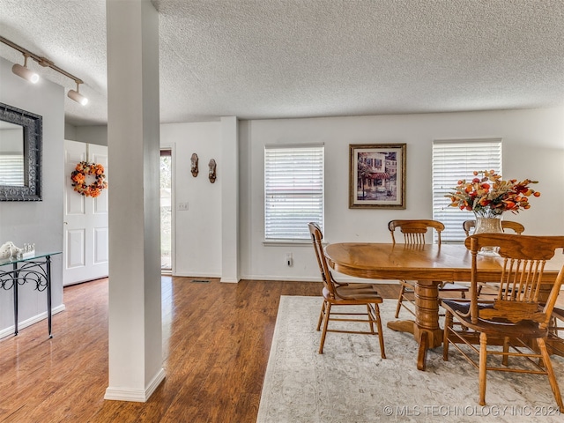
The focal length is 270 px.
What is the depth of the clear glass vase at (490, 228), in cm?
205.1
